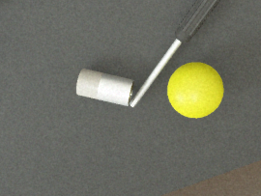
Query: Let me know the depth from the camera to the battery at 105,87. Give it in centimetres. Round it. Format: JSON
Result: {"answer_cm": 32}
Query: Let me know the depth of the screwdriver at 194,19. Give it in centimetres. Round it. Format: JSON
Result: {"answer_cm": 28}
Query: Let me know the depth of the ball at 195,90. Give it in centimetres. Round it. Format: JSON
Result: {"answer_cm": 28}
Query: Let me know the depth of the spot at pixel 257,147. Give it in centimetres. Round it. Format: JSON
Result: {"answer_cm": 35}
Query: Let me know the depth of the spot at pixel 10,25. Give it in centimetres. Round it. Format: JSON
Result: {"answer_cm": 33}
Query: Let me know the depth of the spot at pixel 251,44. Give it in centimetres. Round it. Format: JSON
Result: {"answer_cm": 30}
